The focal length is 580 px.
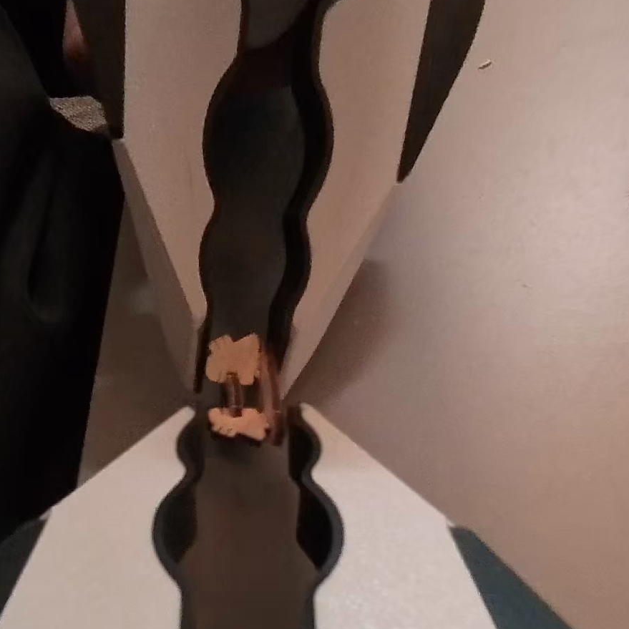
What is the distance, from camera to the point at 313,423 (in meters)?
0.121

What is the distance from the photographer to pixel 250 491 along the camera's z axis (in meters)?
0.161

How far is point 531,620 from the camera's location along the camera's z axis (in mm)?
73

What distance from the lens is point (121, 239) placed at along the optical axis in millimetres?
221

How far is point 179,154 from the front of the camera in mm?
143

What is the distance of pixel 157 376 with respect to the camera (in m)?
0.187

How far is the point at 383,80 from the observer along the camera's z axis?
15.5 centimetres

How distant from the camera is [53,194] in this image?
21.3cm
